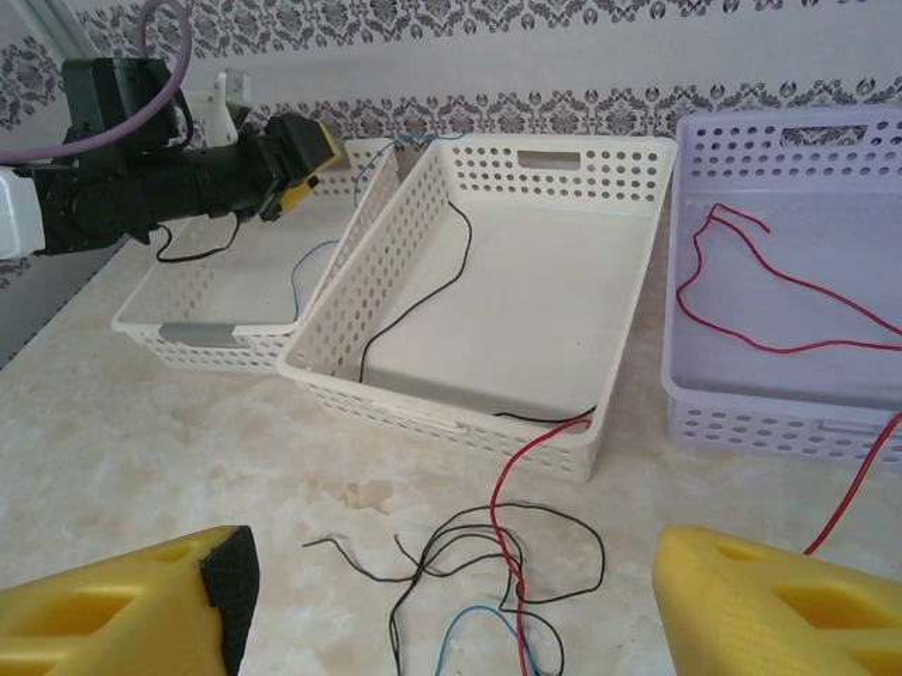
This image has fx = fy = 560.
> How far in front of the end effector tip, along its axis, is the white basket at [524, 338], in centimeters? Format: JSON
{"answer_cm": 38.4}
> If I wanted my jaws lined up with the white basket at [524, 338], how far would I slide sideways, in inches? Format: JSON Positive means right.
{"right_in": 2.7}
